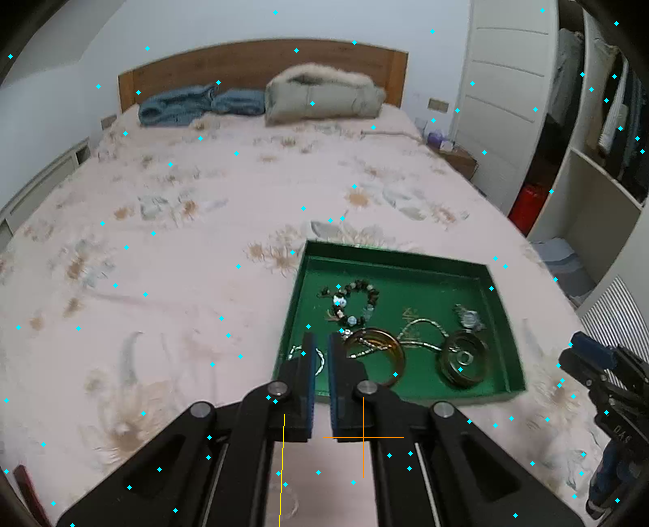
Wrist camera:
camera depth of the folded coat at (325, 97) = 87 cm
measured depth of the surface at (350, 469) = 18 cm
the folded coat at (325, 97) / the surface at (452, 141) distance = 102 cm
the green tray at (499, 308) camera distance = 30 cm
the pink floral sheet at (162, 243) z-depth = 38 cm
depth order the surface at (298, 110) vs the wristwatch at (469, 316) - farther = The surface at (298, 110)
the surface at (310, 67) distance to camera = 90 cm
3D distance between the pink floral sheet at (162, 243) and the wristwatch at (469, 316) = 51 cm
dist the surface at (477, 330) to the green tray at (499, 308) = 6 cm
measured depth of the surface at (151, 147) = 81 cm
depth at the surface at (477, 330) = 29 cm
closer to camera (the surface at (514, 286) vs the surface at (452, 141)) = The surface at (514, 286)
